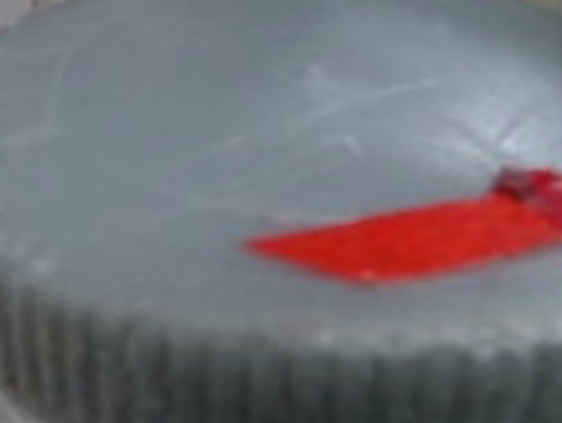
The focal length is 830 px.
<question>So how far is the surface at column 417, row 287 from the surface at column 411, row 352, in centimetres? Number only.</question>
<answer>0.5</answer>
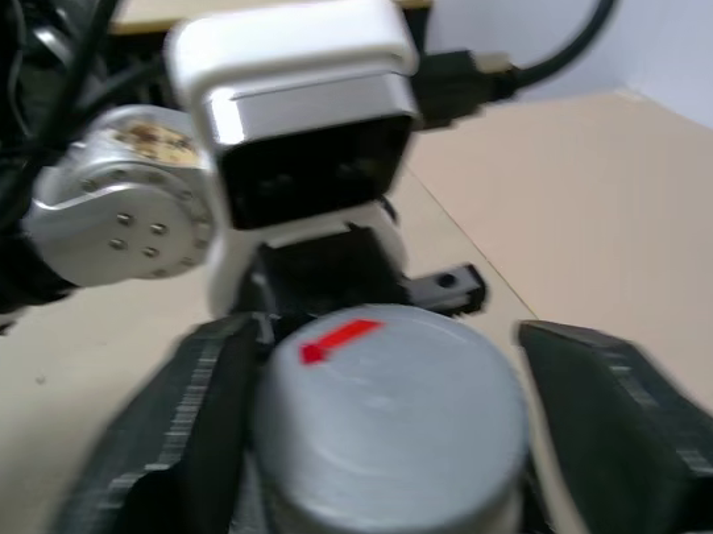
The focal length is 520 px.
<question>So how far is the surface at column 419, row 468 from the surface at column 559, row 340, in centimetres? Number only.</question>
<answer>3.5</answer>
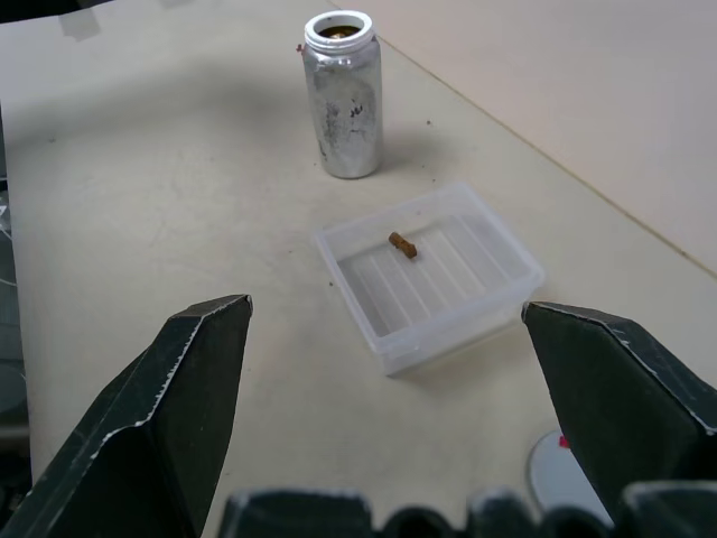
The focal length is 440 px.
<question>So how far is the surface at column 81, row 314 from the surface at column 705, row 481, in centimetres? Number only.</question>
<answer>32.3</answer>
